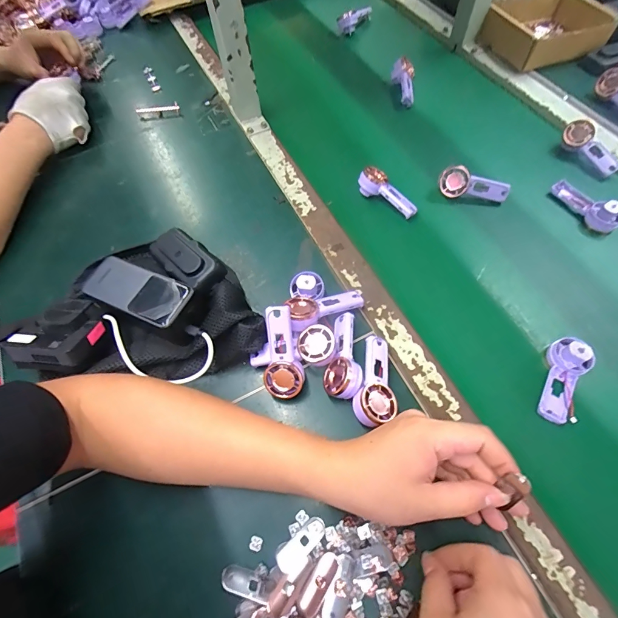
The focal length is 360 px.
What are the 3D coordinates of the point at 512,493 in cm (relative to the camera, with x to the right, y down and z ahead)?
(15.8, 14.3, 27.8)

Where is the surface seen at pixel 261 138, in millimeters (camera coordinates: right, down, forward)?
(-76, -272, 573)

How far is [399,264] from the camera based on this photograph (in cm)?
48.6

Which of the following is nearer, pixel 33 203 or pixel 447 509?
pixel 447 509

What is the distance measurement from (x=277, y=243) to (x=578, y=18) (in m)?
0.714

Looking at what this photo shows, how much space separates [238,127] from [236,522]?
0.551 m

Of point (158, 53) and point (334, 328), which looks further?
point (158, 53)

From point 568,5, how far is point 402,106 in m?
0.375

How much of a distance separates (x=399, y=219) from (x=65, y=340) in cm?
42.1

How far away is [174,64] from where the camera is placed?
65.8 cm

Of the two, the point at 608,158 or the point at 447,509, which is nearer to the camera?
the point at 447,509

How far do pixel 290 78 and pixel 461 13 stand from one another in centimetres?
31.8

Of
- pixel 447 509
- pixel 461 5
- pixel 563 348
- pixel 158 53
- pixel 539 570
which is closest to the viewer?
pixel 447 509

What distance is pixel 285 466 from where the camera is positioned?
293 millimetres

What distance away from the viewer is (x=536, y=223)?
1.578 feet

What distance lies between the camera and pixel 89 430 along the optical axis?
11.77 inches

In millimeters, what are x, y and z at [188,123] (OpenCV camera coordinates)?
(-198, -304, 589)

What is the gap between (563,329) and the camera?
1.333 feet

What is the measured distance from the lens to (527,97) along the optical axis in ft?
1.947

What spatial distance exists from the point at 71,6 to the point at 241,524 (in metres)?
0.985

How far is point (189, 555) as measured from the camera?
1.065 ft

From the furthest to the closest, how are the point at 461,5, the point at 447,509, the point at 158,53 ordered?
the point at 158,53 > the point at 461,5 > the point at 447,509

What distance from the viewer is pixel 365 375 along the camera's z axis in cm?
36.1
